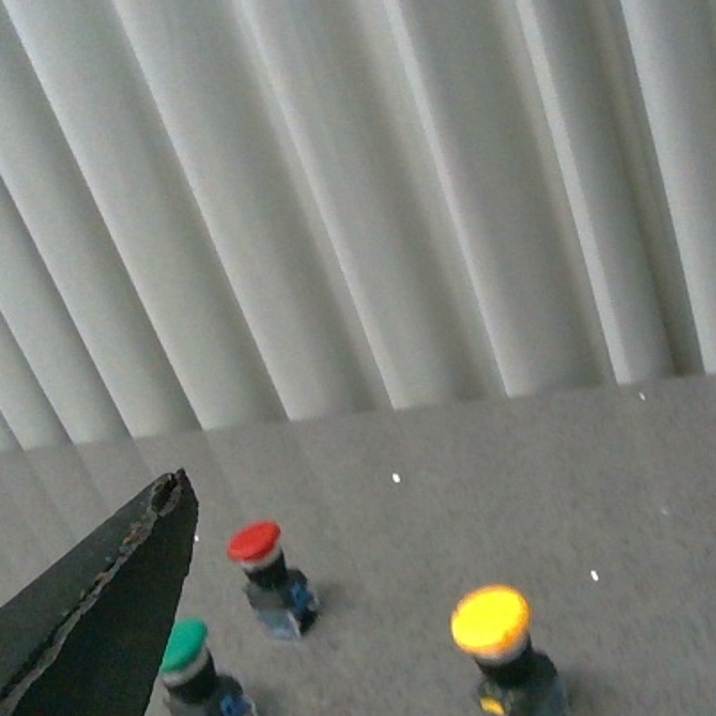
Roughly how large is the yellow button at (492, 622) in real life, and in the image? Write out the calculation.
Actual span ≈ 3.6 cm
Edge pixels: (452, 622), (529, 622)
Span in pixels = 529 − 452 = 77 px
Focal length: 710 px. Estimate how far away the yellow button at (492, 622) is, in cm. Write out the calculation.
Distance = focal length × actual span / span in pixels = 710 × 3.6 / 77 = 33.2 cm
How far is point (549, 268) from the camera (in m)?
0.695
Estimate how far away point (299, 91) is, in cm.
67.0
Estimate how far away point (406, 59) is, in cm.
62.0
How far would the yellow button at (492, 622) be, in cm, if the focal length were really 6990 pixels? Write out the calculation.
Distance = focal length × actual span / span in pixels = 6990 × 3.6 / 77 = 326.8 cm
